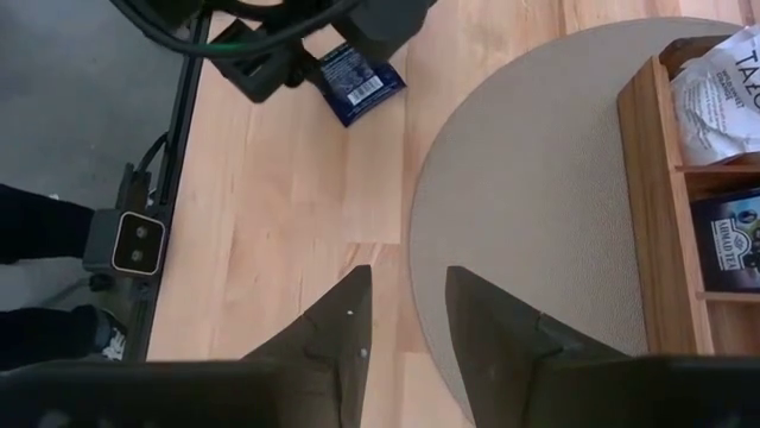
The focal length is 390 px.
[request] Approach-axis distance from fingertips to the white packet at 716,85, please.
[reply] Approx. 155mm
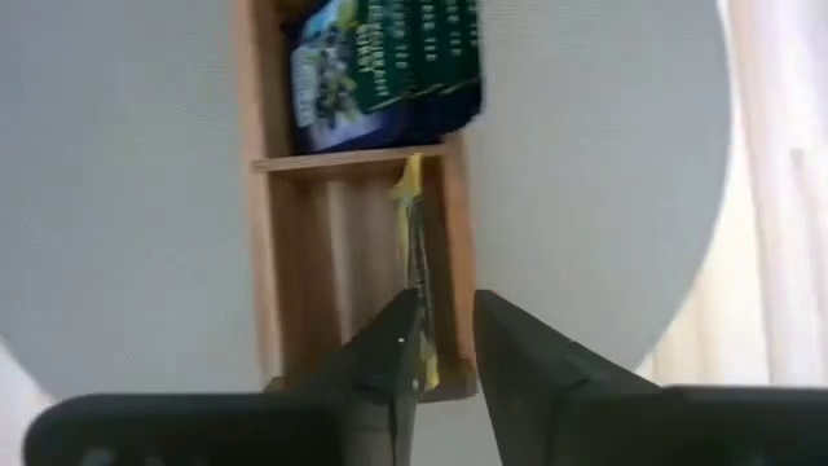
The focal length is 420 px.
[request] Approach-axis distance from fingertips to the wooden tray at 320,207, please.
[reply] Approx. 85mm
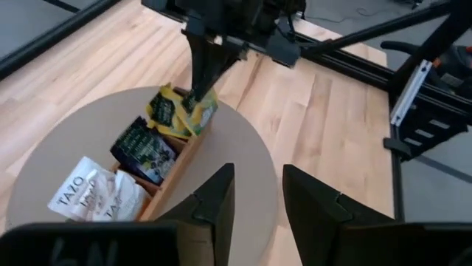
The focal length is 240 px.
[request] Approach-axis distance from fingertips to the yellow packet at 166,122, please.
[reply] Approx. 242mm
